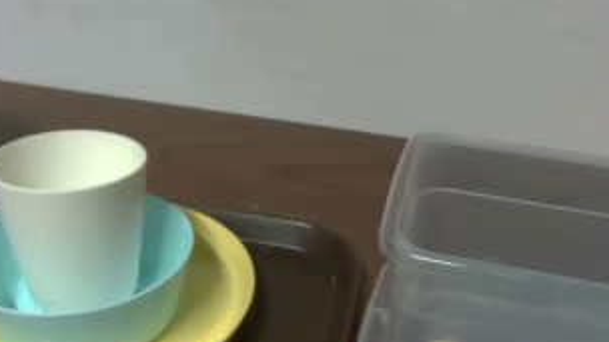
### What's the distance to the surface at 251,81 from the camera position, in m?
0.62 m

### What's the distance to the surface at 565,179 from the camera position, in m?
0.35 m

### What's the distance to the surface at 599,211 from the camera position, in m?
0.35 m

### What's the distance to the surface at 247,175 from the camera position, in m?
0.53 m

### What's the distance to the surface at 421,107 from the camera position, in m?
0.59 m

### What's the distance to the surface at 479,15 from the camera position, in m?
0.55 m

